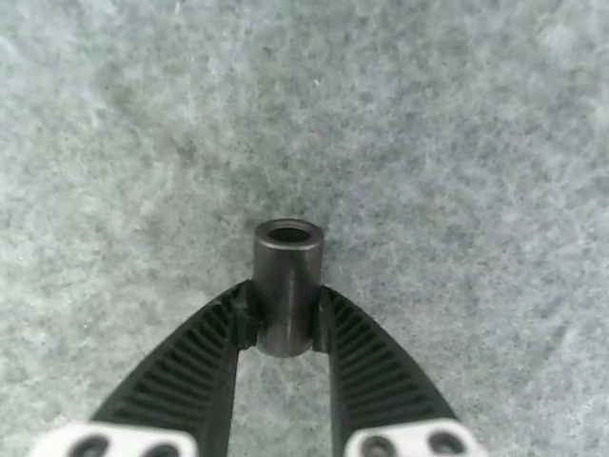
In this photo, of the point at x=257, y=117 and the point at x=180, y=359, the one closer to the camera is the point at x=180, y=359.
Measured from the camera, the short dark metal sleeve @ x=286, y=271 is 11.2 centimetres away.
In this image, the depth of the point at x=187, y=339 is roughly 10.1 centimetres.
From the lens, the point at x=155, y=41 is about 12.1 centimetres away.
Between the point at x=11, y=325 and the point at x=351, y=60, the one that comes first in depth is the point at x=351, y=60.
